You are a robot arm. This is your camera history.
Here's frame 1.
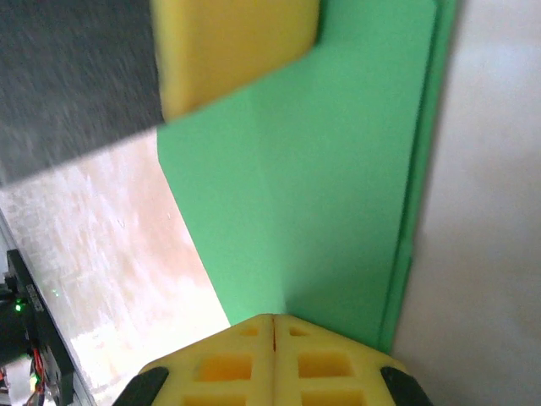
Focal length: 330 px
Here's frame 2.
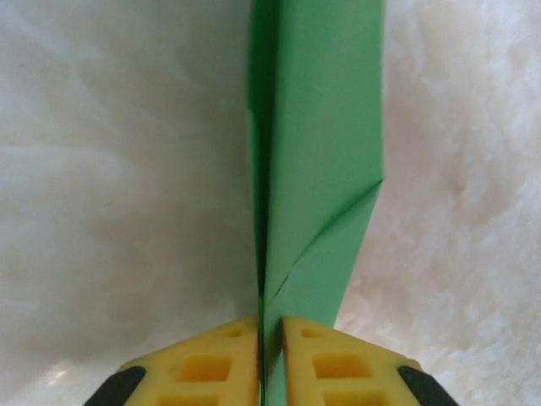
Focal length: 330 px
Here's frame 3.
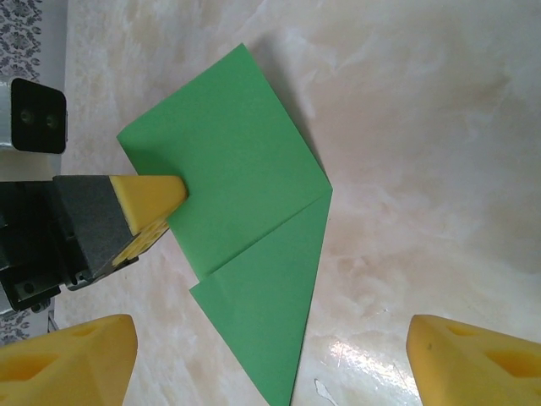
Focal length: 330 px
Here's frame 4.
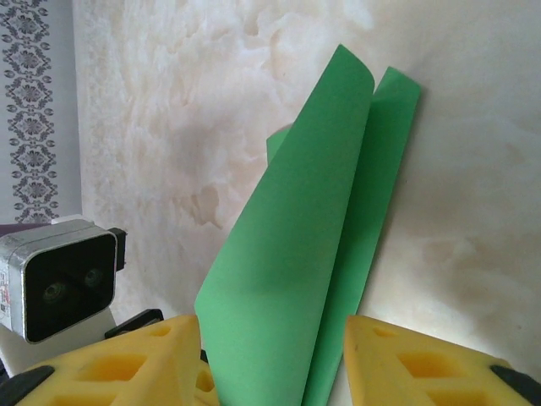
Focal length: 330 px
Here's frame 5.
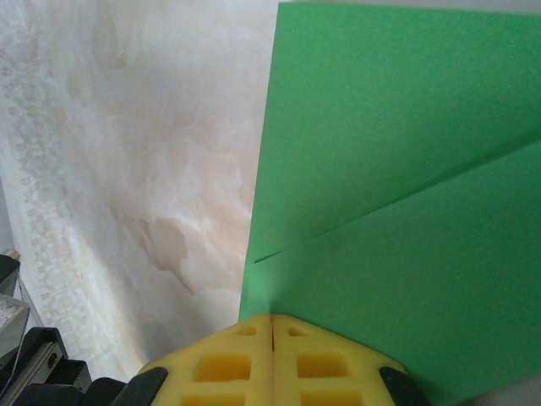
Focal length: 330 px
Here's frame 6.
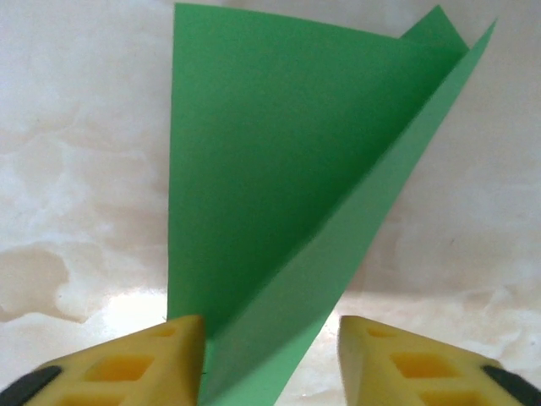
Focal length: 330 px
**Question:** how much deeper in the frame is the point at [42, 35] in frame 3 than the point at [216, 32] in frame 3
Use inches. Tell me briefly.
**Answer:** Approximately 15.7 inches.

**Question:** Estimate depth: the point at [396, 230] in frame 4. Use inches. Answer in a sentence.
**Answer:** That's 4.4 inches.

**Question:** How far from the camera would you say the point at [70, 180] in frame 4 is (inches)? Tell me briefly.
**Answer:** 25.7 inches or so.

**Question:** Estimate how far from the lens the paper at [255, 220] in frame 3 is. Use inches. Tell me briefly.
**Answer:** Looks like 7.3 inches.

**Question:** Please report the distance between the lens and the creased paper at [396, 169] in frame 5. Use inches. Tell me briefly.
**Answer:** Approximately 2.4 inches.

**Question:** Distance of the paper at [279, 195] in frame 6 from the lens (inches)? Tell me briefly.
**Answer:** 3.9 inches.

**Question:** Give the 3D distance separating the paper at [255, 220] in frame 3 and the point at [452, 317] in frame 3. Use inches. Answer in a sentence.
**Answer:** They're about 4.1 inches apart.

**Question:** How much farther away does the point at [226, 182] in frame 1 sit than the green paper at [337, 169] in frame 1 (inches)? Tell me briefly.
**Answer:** Roughly 1.1 inches.

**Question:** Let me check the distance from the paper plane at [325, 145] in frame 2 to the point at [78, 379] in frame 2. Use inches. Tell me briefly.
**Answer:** roughly 4.3 inches

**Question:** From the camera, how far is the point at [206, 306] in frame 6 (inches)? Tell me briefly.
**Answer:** Looks like 4.2 inches.

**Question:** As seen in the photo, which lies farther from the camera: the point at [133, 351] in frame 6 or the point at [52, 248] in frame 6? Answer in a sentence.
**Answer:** The point at [52, 248] in frame 6 is further away.

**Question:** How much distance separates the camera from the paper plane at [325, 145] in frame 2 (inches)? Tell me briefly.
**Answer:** 5.0 inches or so.

